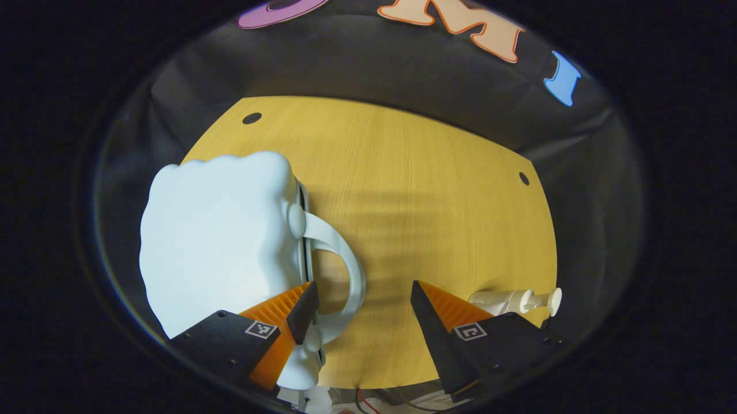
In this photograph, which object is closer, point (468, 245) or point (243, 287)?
point (243, 287)

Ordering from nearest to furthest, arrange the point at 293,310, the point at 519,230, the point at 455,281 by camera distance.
the point at 293,310 → the point at 455,281 → the point at 519,230

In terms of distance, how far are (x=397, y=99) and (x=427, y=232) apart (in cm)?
40.2

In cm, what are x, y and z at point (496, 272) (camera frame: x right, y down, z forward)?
(28.2, 15.4, 31.4)

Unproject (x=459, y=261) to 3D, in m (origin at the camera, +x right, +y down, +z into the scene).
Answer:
(0.175, 0.111, 0.311)

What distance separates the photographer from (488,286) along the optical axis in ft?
0.97

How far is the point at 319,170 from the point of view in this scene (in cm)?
34.3

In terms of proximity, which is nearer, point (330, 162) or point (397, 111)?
point (330, 162)

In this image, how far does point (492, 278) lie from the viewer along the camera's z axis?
306mm

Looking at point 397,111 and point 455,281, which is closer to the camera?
point 455,281

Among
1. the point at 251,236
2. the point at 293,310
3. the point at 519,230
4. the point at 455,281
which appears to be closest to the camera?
the point at 293,310

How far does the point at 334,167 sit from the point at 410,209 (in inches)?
6.87

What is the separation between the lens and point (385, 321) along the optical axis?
244 mm

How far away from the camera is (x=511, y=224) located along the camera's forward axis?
0.38 m

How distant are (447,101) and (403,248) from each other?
0.45m

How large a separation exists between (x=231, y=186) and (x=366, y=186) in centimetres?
24.0

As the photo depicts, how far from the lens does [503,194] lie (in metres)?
0.41

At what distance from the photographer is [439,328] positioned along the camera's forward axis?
78 mm

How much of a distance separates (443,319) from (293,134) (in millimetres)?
457

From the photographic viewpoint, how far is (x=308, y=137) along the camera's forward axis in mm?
374

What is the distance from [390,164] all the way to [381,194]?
86mm

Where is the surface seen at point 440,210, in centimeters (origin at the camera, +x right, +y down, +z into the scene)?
(14.4, -0.1, 35.1)

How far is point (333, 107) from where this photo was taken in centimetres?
42.6
